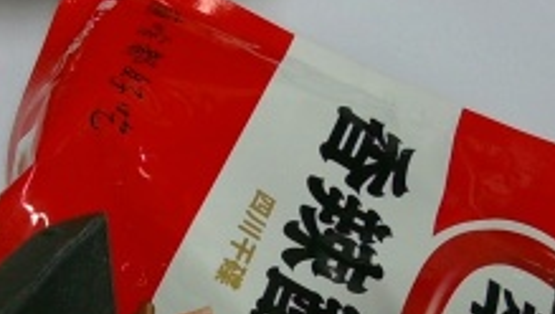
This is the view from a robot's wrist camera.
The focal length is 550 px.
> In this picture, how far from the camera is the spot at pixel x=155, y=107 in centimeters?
About 13.1cm
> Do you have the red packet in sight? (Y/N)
Y
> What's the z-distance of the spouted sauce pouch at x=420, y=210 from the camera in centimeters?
This photo doesn't show any spouted sauce pouch.
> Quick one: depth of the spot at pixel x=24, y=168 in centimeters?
About 11.9cm
